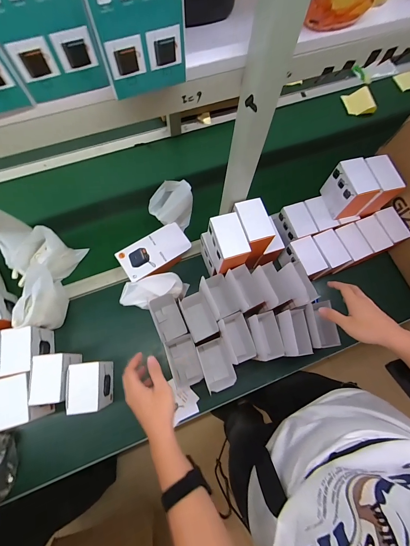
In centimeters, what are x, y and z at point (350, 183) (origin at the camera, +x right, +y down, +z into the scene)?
(33.9, -20.8, 61.4)

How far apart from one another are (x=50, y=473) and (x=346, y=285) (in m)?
0.79

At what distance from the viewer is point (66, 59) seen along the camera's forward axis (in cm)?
26.8

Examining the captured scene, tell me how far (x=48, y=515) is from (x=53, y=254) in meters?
0.79

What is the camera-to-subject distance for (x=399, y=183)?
61.9 centimetres

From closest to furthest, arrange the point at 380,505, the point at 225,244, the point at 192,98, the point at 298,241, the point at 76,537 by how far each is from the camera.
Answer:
the point at 380,505
the point at 192,98
the point at 225,244
the point at 298,241
the point at 76,537

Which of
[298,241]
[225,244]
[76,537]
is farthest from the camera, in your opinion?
[76,537]

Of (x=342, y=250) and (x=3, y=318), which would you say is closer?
(x=3, y=318)

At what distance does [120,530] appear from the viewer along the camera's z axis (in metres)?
1.02

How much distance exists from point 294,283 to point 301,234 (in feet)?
0.53

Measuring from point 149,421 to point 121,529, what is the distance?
0.98 m

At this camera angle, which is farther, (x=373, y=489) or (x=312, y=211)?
(x=312, y=211)

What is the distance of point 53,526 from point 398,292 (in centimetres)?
125.5

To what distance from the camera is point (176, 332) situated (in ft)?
2.32

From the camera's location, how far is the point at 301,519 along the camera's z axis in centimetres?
31.5

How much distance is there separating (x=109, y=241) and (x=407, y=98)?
3.963ft

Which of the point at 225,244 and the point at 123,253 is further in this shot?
the point at 123,253

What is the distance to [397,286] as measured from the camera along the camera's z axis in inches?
31.52

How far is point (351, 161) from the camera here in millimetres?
626

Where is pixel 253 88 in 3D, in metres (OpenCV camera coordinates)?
(0.064, -0.243, 0.346)

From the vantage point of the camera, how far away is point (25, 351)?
57.4 centimetres

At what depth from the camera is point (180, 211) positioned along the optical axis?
734 mm

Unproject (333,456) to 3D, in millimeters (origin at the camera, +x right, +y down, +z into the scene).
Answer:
(174, 249, 358)
